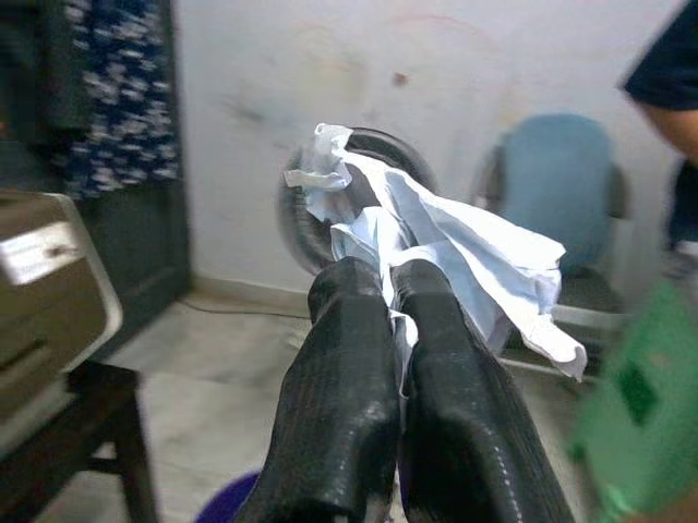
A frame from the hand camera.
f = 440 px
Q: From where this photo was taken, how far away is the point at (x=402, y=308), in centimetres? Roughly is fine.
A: 8 centimetres
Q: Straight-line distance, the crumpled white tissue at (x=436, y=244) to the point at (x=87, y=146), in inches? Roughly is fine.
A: 46 inches
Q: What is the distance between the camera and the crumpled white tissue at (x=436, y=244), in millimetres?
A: 116 millimetres
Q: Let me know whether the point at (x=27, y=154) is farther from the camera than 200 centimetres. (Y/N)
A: N
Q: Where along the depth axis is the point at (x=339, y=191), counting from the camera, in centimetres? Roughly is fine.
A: 13 centimetres
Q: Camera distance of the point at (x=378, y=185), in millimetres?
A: 121 millimetres
